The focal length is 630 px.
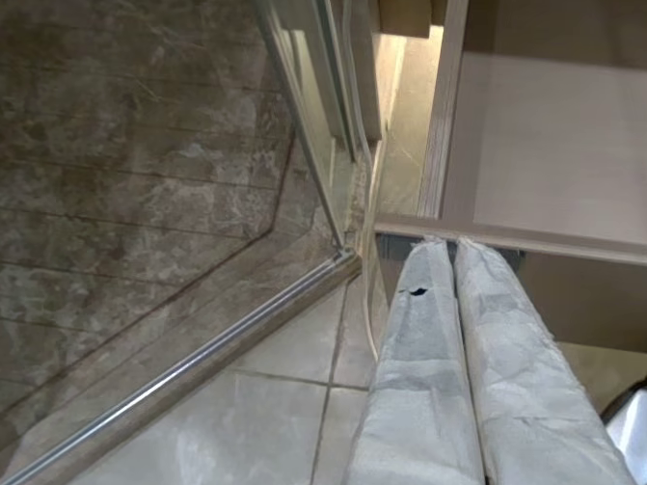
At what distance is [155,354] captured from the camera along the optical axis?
0.815 m

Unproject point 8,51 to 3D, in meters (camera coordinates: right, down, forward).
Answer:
(-0.464, -0.281, 1.011)

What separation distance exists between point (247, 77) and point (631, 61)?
54.0cm

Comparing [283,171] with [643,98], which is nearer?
[643,98]

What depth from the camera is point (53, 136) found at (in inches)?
37.17

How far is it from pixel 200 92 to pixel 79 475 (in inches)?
21.20

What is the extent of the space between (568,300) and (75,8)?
91.0cm

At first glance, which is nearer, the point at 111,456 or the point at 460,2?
the point at 460,2

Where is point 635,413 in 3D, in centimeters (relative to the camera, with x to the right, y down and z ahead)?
(26.3, 14.4, 49.7)

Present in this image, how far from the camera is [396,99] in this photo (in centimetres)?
89.4

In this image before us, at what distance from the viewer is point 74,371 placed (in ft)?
2.659

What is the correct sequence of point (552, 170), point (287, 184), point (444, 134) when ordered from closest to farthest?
point (444, 134)
point (552, 170)
point (287, 184)

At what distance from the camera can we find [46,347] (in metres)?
0.826

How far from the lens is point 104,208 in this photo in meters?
0.892

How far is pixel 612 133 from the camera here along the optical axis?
1.874ft

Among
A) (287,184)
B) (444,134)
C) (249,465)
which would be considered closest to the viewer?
(444,134)

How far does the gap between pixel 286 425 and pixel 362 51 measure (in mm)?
439

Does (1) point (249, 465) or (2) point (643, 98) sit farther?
(1) point (249, 465)

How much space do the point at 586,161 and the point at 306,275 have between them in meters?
0.381

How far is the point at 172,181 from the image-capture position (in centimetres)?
89.6

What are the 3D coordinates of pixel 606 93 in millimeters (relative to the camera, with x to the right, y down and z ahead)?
(270, -144, 586)

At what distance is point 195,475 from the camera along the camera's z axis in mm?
753

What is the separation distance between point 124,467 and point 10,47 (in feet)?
2.133
